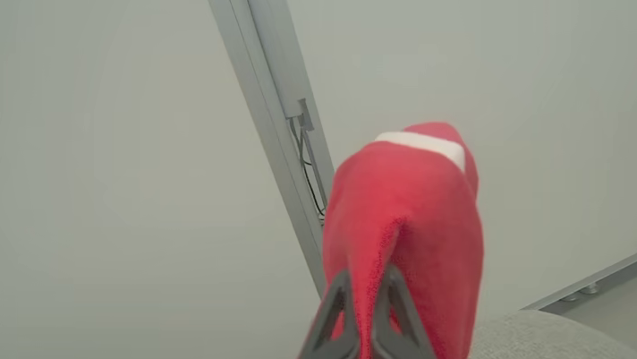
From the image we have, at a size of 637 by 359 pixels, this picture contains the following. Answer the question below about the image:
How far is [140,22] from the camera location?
1.433 ft

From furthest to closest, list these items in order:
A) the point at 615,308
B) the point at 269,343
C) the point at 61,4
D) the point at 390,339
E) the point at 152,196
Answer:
the point at 615,308, the point at 269,343, the point at 152,196, the point at 61,4, the point at 390,339

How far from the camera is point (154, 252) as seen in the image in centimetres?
49.6

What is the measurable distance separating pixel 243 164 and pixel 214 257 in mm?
115

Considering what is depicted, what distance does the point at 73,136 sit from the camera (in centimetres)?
44.6

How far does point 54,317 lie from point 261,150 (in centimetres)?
28.7

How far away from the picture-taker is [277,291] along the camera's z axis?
21.79 inches

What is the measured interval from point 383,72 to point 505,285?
1.289 ft

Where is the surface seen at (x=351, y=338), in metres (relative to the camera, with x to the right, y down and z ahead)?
(0.005, 0.027, 0.073)

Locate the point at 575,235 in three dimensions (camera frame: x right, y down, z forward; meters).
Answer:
(0.414, 0.087, 0.673)

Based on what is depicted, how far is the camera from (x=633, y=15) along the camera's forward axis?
574mm

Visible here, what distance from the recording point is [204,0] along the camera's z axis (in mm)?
446

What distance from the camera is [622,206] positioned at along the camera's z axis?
0.680 m

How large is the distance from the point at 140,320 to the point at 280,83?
0.312m

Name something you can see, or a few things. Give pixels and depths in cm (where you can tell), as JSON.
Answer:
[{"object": "grey metal post", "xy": [253, 61], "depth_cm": 47.3}, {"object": "garment", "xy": [405, 223]}]

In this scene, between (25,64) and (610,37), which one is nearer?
(25,64)

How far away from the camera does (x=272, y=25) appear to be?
469mm

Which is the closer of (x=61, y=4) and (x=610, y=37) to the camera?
(x=61, y=4)
